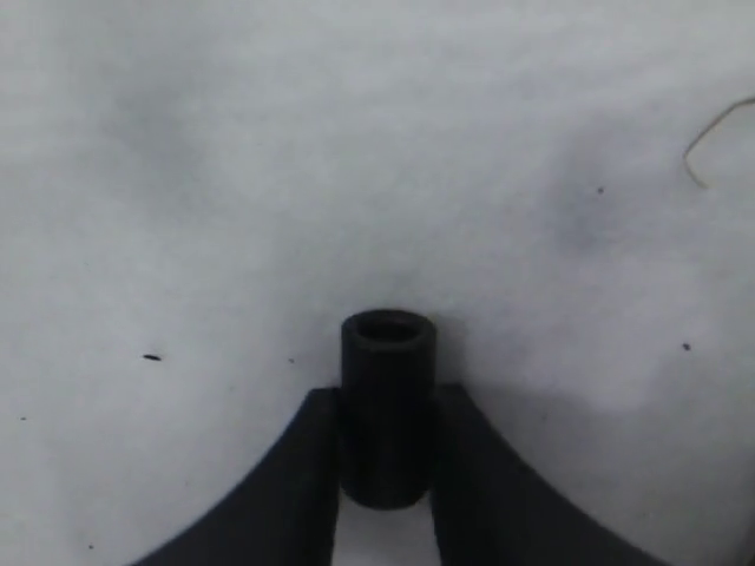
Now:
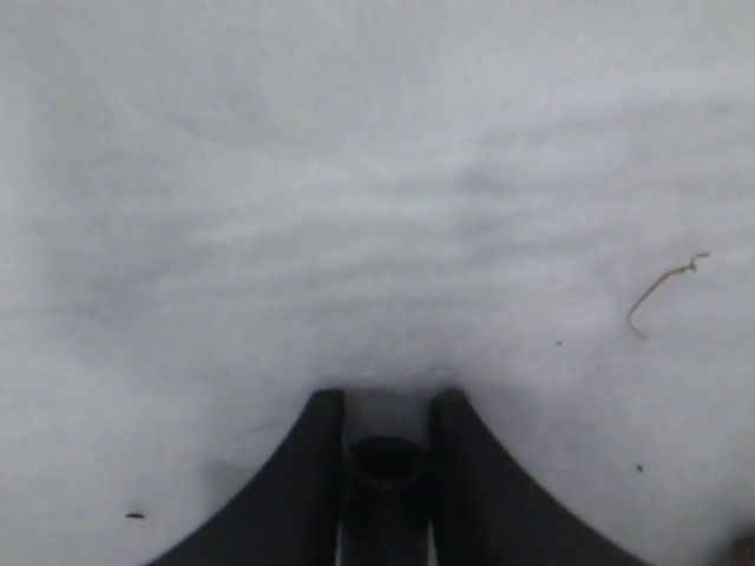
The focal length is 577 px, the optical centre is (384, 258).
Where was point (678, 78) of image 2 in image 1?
out of view
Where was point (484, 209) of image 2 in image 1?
[520, 21]
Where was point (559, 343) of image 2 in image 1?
[599, 190]
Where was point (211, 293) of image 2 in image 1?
[224, 120]
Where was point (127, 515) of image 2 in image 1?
[145, 356]
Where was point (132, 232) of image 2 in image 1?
[146, 50]
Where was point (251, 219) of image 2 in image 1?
[264, 35]
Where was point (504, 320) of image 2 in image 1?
[536, 160]
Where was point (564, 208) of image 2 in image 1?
[616, 19]
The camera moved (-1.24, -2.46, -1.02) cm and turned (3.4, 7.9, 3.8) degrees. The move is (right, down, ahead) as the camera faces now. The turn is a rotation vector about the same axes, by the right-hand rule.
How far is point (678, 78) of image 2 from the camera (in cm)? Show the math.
Same point in image 1: out of view, so can't triangulate
Estimated depth ≈ 10.1 cm
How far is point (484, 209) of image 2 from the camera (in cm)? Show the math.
Same point in image 1: (520, 21)
Lens distortion: small
Without the rotation = (520, 21) rotated by (-3.4, -7.9, -3.8) degrees = (422, 59)
Parallax in y = 59 - 209 = -150 px
Pixels from centre = 59 - 258 = -199 px
Depth = (focal length × move down - pixels from centre × move ahead) / parallax = (577 × (-2.46) - (-199) × (-1.02)) / (-150) = (-1419.42 - 202.98) / (-150) = -1622.4 / (-150) = 10.8 cm
